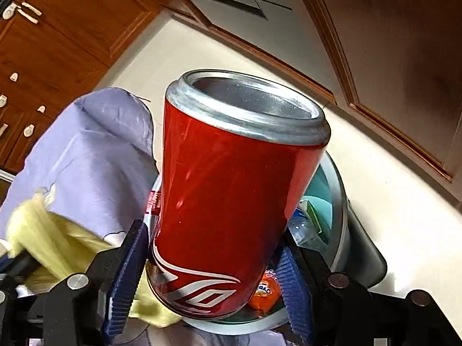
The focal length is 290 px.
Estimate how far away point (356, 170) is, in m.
0.634
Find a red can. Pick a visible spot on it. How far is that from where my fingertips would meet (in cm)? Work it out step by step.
Where the fingertips would meet: pixel (211, 233), depth ~ 12.9 cm
Red can: pixel (245, 142), depth ~ 7.3 cm
Forward = object depth - fingertip depth = 7.3 - 12.9 = -5.6 cm
Right of the fingertips ~ 0.8 cm
Down from the fingertips ~ -3.9 cm
Straight-line distance = sqrt(forward**2 + right**2 + down**2) = sqrt((-5.6)**2 + 0.8**2 + (-3.9)**2) = 6.9 cm
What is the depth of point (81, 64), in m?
1.326
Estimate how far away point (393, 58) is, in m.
0.302
